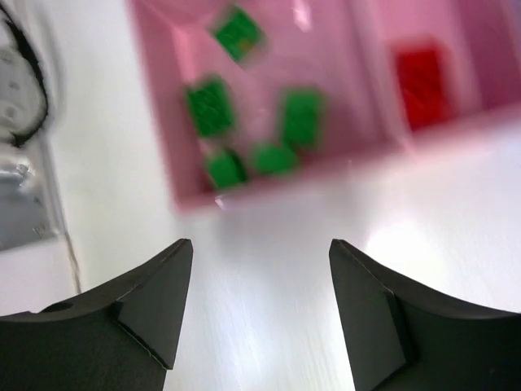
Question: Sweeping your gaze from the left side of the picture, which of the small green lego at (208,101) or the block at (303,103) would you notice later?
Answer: the block

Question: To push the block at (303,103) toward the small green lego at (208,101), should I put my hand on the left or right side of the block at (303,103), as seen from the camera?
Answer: right

